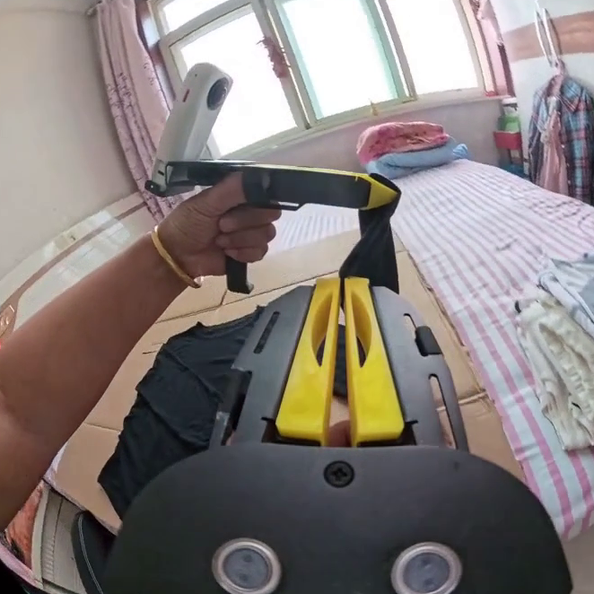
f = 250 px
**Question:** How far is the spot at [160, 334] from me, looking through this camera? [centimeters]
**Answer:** Roughly 125.0 cm.

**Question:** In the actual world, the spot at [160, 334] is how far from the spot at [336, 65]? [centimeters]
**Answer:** Roughly 314.3 cm.

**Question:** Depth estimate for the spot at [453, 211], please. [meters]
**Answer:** Roughly 1.095 m.

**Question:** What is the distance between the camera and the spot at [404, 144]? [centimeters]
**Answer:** Roughly 173.8 cm.

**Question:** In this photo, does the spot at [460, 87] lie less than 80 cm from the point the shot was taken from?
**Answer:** Nope.

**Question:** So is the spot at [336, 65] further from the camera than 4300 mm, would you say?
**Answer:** Nope.

